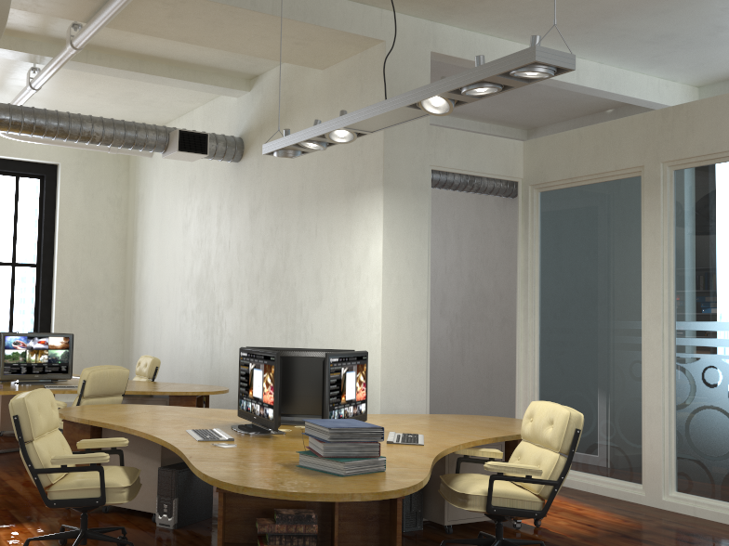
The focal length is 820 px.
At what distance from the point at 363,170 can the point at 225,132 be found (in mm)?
3155

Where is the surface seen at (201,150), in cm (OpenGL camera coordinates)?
(-189, 142, -943)

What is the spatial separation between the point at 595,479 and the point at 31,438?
5.30m

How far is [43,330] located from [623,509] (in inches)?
356

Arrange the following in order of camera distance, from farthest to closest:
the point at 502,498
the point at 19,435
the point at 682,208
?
the point at 682,208
the point at 502,498
the point at 19,435

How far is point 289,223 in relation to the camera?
9.05 metres

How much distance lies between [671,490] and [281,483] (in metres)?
4.71

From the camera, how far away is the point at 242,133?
397 inches

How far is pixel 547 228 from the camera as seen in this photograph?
28.2 feet

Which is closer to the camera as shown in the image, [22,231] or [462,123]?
[462,123]

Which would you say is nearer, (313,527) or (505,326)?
(313,527)

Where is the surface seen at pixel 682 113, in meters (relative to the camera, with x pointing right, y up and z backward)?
(2.65, 1.34, -7.40)

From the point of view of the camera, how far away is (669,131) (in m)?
7.49

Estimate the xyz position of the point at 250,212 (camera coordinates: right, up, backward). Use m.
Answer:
(-1.37, 0.73, -9.81)

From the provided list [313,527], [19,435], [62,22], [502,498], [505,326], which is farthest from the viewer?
[505,326]

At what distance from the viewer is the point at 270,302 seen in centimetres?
932

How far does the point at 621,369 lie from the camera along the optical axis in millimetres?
7840

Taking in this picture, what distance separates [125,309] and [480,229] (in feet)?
19.3

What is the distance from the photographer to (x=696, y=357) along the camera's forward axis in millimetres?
7275

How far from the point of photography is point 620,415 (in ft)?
25.7

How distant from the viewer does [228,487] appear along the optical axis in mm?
3707

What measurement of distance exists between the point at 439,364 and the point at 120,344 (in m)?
5.30

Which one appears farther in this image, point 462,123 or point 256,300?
point 462,123
